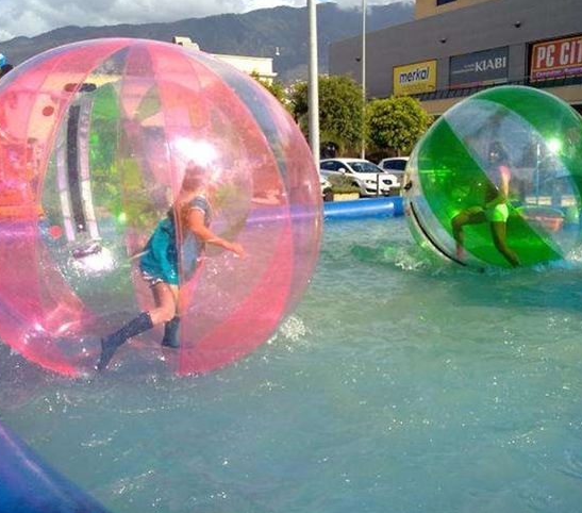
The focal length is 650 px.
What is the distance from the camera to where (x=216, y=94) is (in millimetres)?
3430

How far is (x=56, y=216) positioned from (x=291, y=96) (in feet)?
98.9

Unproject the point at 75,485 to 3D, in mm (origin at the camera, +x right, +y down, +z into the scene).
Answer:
(-807, 857, 2415)

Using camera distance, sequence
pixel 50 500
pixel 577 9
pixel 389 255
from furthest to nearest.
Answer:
pixel 577 9 > pixel 389 255 > pixel 50 500

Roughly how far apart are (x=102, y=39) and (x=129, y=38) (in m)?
0.18

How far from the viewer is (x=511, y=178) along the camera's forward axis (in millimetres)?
5922

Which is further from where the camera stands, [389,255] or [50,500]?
[389,255]

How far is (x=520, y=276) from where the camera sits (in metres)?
6.40

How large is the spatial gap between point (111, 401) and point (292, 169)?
1628 millimetres

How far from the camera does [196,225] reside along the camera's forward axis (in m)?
3.24

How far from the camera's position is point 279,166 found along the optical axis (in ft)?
11.5

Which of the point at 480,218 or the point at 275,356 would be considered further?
the point at 480,218

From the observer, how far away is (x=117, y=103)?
11.0ft

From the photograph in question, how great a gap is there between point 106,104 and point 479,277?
14.1ft

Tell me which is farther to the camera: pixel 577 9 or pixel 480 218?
pixel 577 9

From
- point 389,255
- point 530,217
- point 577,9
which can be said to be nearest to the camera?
point 530,217

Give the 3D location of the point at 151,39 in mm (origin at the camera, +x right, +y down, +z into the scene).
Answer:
(-793, -1231, 3693)

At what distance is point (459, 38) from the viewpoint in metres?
41.8

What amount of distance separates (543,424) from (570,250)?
359 cm

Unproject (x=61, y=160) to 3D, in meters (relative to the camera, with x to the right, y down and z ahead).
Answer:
(-1.20, -0.50, 3.38)

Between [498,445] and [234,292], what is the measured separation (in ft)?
4.99

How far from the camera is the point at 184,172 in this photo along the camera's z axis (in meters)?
3.17

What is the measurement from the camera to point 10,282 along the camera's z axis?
346 centimetres
